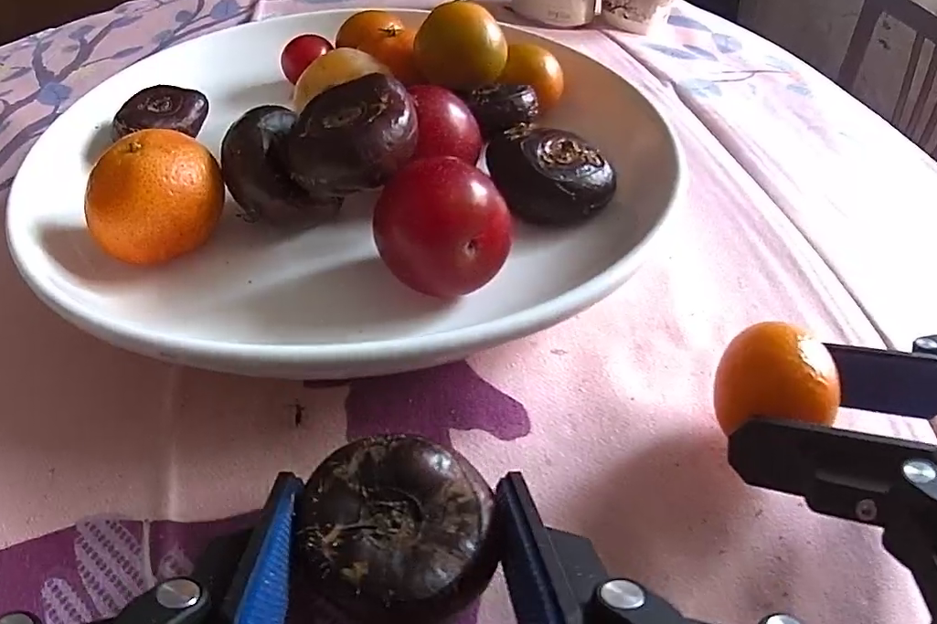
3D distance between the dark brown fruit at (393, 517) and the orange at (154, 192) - 11.5 cm
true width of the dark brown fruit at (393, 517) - 4.0 cm
